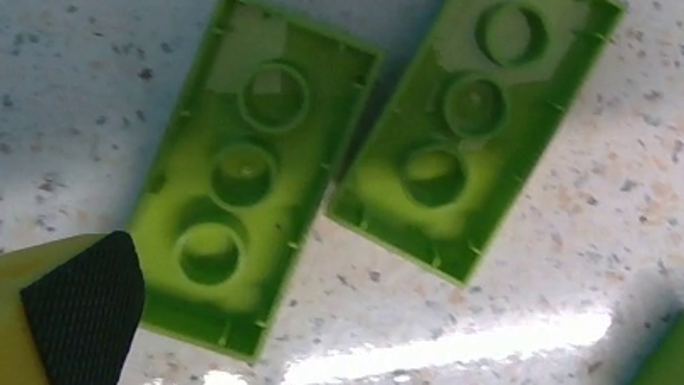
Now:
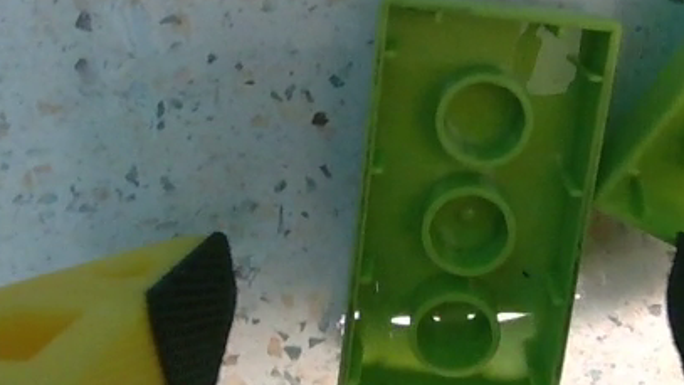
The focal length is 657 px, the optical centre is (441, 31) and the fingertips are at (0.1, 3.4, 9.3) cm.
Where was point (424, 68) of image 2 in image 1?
[239, 48]
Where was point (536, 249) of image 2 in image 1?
[289, 205]
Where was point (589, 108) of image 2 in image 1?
[348, 106]
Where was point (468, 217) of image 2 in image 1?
[243, 168]
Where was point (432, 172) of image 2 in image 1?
[226, 126]
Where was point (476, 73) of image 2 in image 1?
[276, 61]
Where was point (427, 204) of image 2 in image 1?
[214, 149]
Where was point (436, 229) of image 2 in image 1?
[218, 171]
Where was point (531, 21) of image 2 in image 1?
[323, 34]
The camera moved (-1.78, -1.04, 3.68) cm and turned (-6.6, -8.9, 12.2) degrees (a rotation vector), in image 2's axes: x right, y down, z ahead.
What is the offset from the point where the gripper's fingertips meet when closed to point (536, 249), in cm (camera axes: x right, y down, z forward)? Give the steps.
Same point in image 1: (289, 205)
Lens distortion: small
Corrected for the turn = (289, 205) rotated by (6.6, 8.9, -12.2) degrees = (426, 140)
Parallax in x = 426 - 536 = -110 px
Pixels from centre = 426 - 441 = -15 px
Depth = (focal length * move right - pixels from centre * move ahead) / parallax = (657 * (-1.78) - (-15) * 3.68) / (-110) = (-1169.46 - (-55.2)) / (-110) = -1114.26 / (-110) = 10.1 cm
Right of the camera = (x - centre x) * depth / focal length = (536 - 441) * 10.1 / 657 = 1.5 cm
Down from the camera = (y - centre y) * depth / focal length = (249 - 31) * 10.1 / 657 = 3.4 cm
Offset = (right, down, depth) - fingertips = (1.5, 3.4, 10.1) - (0.1, 3.4, 9.3) = (1.4, 0.0, 0.8) cm
If I closed now, would that point be between the fingertips? maybe
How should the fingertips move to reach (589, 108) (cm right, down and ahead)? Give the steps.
Same point in image 1: (348, 106)
Lens distortion: small
Corrected for the turn = (348, 106) rotated by (6.6, 8.9, -12.2) degrees = (460, 37)
Parallax in x = 460 - 589 = -129 px
Pixels from centre = 460 - 441 = 19 px
Depth = (focal length * move right - pixels from centre * move ahead) / parallax = (657 * (-1.78) - 19 * 3.68) / (-129) = (-1169.46 - 69.92) / (-129) = -1239.38 / (-129) = 9.6 cm
Right of the camera = (x - centre x) * depth / focal length = (589 - 441) * 9.6 / 657 = 2.2 cm
Down from the camera = (y - centre y) * depth / focal length = (108 - 31) * 9.6 / 657 = 1.1 cm
Offset = (right, down, depth) - fingertips = (2.2, 1.1, 9.6) - (0.1, 3.4, 9.3) = (2.1, -2.3, 0.3) cm
If I closed now, would that point be between the fingertips? no
